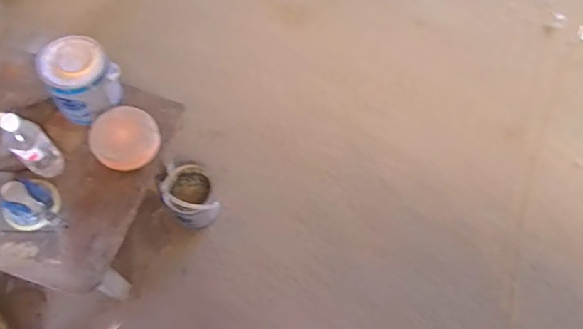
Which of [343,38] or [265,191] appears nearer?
[265,191]

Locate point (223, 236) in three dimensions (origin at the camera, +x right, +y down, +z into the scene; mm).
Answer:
(-221, 235, 1557)

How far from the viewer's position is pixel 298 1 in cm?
203.3

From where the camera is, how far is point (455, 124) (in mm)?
1786

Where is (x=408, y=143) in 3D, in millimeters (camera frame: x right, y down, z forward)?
(427, -77, 1747)

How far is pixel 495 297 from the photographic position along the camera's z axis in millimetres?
1491

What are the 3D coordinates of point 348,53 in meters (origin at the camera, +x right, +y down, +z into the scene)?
(0.227, -0.438, 1.896)

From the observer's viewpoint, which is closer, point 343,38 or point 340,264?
point 340,264

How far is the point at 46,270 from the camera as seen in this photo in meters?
1.10

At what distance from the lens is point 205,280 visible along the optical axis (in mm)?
1509

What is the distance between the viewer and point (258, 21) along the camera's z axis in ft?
6.51

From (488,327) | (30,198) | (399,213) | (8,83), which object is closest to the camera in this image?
(30,198)

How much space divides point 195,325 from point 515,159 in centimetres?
123.3

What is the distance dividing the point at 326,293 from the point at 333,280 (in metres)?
0.04

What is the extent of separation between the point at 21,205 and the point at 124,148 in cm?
24.9

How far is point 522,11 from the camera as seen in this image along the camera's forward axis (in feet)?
6.67

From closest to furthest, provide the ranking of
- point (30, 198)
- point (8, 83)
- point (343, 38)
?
point (30, 198) < point (8, 83) < point (343, 38)

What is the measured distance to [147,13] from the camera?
75.56 inches

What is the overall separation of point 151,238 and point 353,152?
2.445ft

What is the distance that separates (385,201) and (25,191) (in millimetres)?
1086

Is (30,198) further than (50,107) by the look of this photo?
No

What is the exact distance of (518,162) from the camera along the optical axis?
5.623 feet

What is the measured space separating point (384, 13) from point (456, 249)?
1016mm
